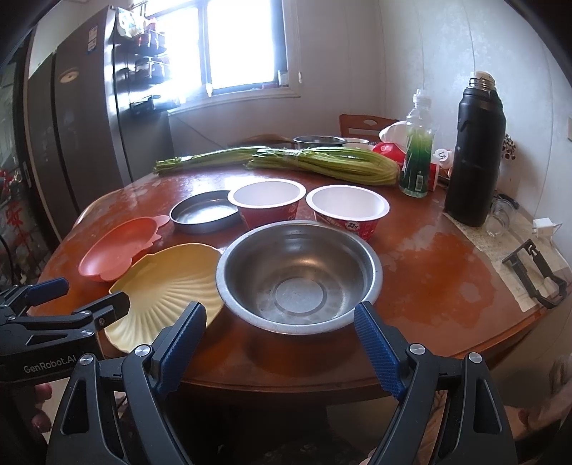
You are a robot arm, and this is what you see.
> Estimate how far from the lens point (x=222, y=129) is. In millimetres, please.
1330 millimetres.
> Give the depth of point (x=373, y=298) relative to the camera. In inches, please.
Roughly 6.1 inches from the viewpoint.
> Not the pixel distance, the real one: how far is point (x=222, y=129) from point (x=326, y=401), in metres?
1.568 metres
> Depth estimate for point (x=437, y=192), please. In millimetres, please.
It's roughly 431 millimetres from the lens.
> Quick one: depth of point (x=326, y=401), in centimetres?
Its depth is about 14.3 centimetres.
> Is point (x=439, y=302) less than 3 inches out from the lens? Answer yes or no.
no
